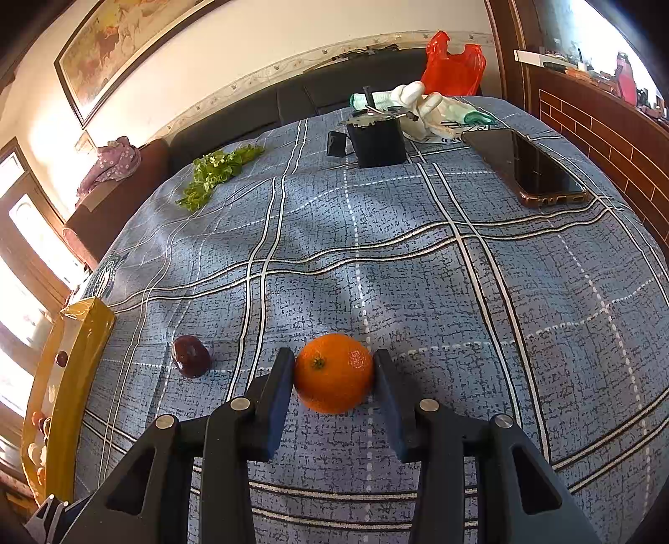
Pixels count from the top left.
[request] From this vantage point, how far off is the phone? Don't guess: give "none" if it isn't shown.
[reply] 161 millimeters
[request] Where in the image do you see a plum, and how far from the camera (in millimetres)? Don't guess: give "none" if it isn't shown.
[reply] [191, 357], 144 millimeters
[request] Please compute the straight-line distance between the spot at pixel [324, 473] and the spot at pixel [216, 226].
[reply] 267 millimeters
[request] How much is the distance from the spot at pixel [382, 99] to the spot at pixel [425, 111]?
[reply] 49 millimeters
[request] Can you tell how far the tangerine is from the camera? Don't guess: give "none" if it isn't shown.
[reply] 104 millimeters
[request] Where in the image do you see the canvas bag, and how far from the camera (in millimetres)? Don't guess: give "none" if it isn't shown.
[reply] none
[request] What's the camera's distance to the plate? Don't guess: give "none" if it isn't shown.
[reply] none
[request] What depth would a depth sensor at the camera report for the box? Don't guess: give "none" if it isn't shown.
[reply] 223 millimeters
